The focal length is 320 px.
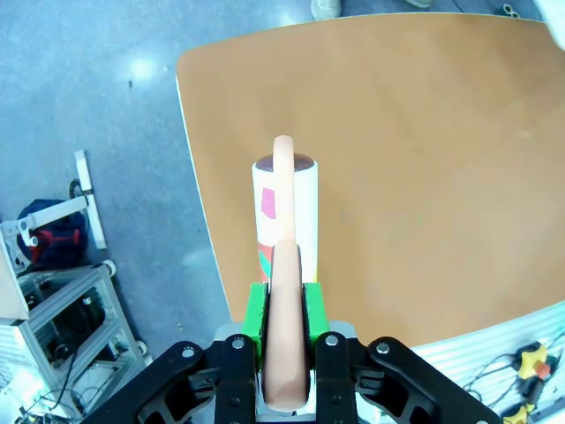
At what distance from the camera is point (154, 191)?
4.461ft

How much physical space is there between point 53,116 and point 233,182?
1.452 metres

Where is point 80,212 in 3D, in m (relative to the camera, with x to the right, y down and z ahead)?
(-1.019, -0.023, 1.400)

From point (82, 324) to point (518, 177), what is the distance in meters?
1.608

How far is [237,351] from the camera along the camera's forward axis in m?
0.095

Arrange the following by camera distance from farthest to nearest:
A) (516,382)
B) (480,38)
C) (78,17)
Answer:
(78,17) > (516,382) > (480,38)

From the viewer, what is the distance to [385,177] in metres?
0.483

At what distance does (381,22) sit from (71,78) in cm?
152.8

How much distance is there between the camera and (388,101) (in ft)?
1.488

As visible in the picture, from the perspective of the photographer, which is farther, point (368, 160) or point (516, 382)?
point (516, 382)

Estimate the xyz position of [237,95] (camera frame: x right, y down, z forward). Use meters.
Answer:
(-0.070, -0.189, 0.473)

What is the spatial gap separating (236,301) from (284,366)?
1.545 feet

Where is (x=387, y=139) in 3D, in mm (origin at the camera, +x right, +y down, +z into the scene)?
(164, -120, 468)

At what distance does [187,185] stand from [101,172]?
0.466 metres

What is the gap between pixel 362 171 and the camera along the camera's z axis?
0.484 metres

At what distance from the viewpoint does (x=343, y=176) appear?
488 mm

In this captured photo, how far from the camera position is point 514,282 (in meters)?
0.502

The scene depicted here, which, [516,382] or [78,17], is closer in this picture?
[516,382]

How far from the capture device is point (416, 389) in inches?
3.13

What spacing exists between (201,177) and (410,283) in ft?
1.307

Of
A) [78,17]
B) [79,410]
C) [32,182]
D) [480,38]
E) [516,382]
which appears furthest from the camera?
[32,182]

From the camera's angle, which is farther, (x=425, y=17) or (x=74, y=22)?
(x=74, y=22)

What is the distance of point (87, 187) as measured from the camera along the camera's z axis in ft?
4.489
